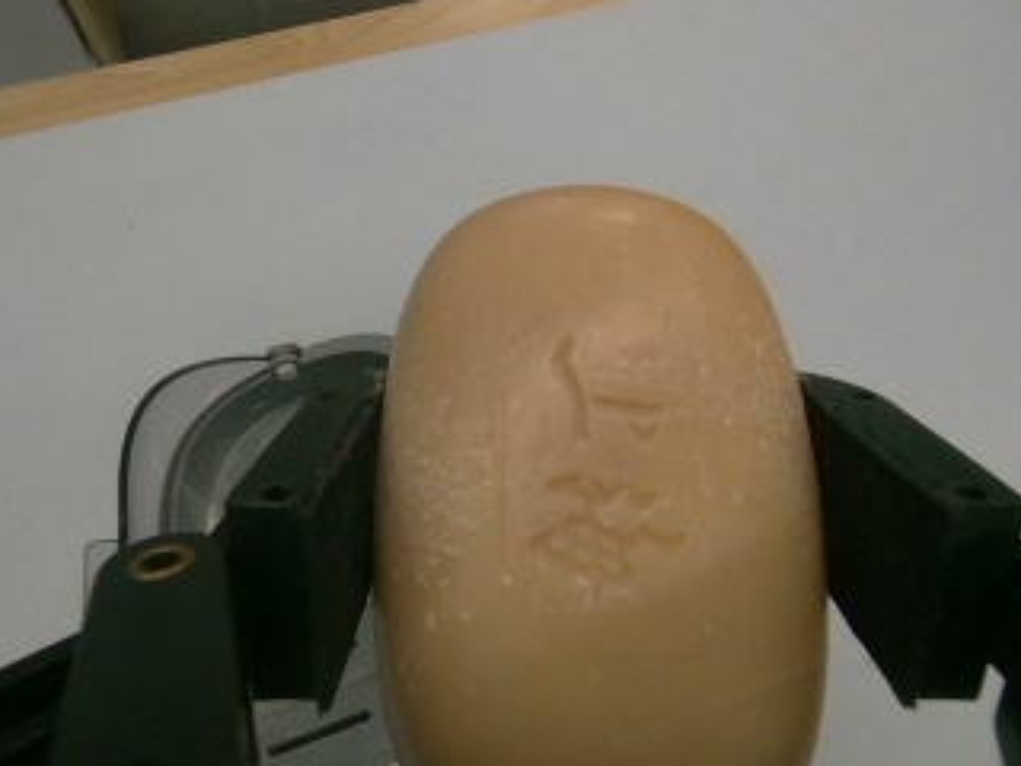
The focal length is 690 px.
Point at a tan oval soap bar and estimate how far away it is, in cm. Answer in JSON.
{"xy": [601, 563], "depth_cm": 7.1}
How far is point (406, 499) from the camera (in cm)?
7.9
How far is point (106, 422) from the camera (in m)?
0.230
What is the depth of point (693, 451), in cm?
7.6
